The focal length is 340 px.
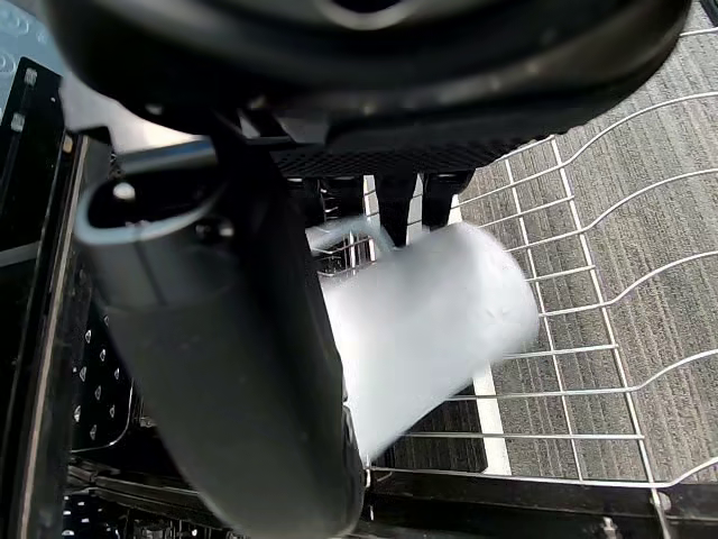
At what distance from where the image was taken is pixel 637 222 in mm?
537

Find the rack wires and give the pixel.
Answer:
[583, 327]

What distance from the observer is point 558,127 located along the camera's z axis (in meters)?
0.06

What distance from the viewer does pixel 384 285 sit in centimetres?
14.4

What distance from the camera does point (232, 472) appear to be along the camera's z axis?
0.199 ft

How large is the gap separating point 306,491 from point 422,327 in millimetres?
85

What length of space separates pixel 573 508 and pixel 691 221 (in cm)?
55.5

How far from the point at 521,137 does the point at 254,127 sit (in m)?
0.05

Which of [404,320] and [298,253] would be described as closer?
[298,253]

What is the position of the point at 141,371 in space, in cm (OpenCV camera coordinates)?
(-3.3, 1.4, 5.1)

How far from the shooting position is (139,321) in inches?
1.84

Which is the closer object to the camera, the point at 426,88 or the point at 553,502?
the point at 426,88

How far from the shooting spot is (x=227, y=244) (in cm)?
4.7

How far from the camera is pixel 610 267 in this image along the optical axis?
1.793 ft

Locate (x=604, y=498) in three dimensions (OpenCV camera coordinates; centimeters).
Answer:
(10.9, 10.1, 15.2)

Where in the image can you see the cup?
[432, 327]

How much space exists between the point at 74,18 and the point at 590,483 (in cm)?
22.9

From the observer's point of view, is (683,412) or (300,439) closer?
(300,439)

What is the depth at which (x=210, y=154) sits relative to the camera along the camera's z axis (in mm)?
48
